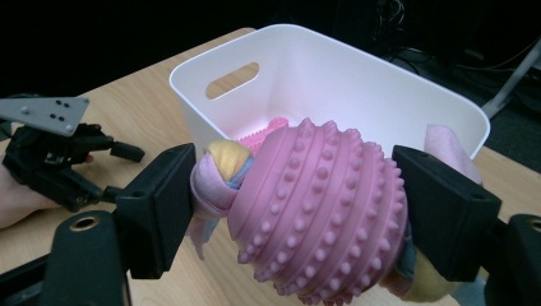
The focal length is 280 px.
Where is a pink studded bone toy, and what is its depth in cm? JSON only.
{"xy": [309, 198], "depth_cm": 6.9}
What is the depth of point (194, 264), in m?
0.297
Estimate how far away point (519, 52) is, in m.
1.489
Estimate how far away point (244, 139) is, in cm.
37.2
